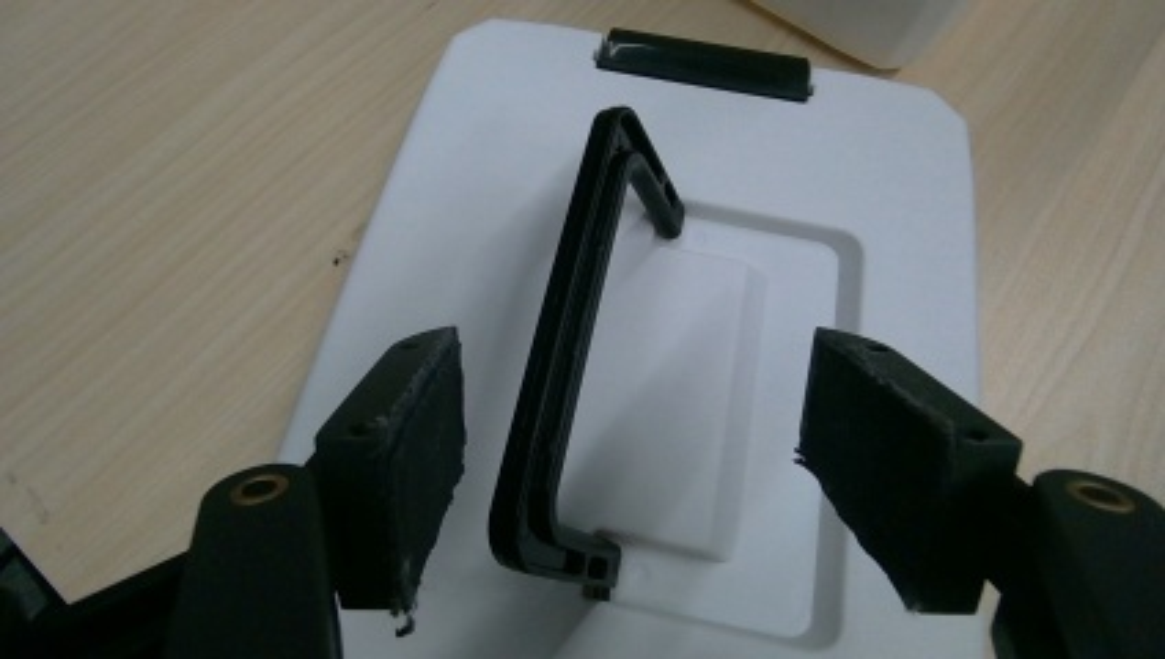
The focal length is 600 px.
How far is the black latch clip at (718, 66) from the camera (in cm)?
19.2
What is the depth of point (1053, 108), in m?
0.221
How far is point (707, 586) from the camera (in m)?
0.142
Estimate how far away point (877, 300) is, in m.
0.166
